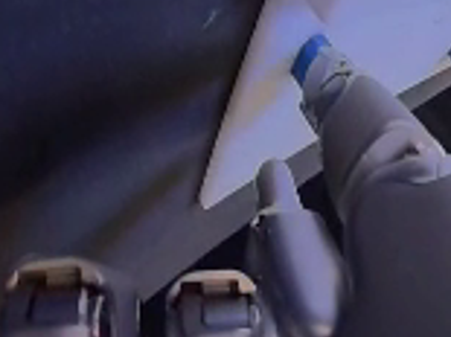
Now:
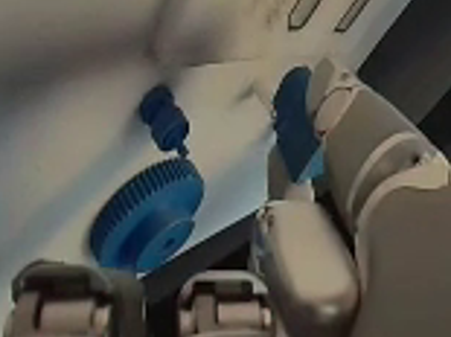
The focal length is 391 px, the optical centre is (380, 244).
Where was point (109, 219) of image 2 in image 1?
out of view
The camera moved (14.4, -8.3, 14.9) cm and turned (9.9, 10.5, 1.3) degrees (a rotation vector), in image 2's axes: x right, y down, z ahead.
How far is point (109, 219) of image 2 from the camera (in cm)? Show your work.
In image 1: out of view, so can't triangulate
Estimated depth ≈ 14.4 cm
